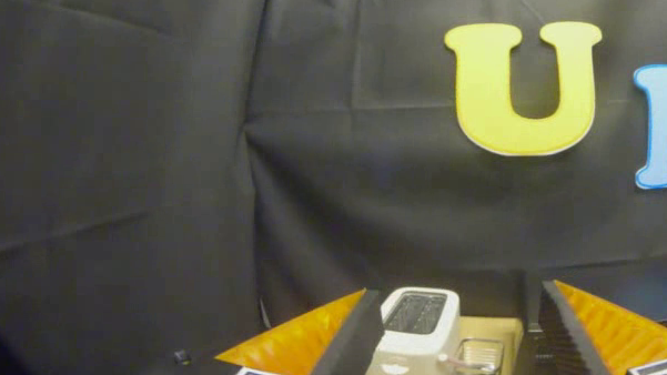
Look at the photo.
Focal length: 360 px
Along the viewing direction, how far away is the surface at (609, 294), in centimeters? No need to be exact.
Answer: Estimated at 42 cm.
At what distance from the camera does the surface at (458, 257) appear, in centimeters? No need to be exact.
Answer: The surface at (458, 257) sits about 75 cm away.
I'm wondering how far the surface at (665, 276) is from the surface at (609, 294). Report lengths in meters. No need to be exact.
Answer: It's about 0.13 m.
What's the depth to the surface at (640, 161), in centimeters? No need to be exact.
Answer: It's 53 cm away.
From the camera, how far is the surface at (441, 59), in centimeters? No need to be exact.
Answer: 70 cm.
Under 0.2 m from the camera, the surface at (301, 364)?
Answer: yes
